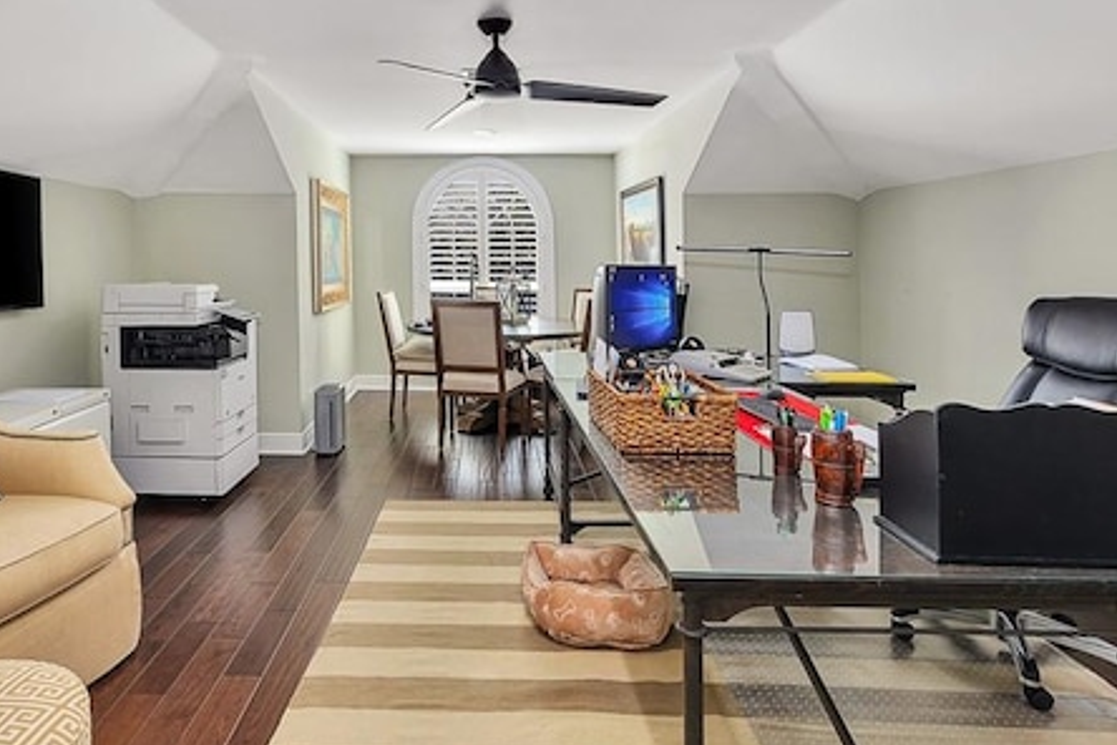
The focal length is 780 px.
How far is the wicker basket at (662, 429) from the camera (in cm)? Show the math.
Endpoints: (589, 413), (736, 421)
True span ≈ 35.7 cm
Apparent span = √((736 - 589)² + (421 - 413)²) = 147 px
Distance from the camera = focal length · true span / apparent span = 780 · 35.7 / 147 = 189.4 cm
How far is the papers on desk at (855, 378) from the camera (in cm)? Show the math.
Endpoints: (814, 377), (897, 378)
True span ≈ 31.8 cm
Apparent span = √((897 - 814)² + (378 - 377)²) = 83 px
Distance from the camera = focal length · true span / apparent span = 780 · 31.8 / 83 = 298.8 cm
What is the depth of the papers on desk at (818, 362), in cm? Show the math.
Endpoints: (778, 364), (854, 363)
True span ≈ 32.7 cm
Apparent span = √((854 - 778)² + (364 - 363)²) = 76 px
Distance from the camera = focal length · true span / apparent span = 780 · 32.7 / 76 = 335.6 cm
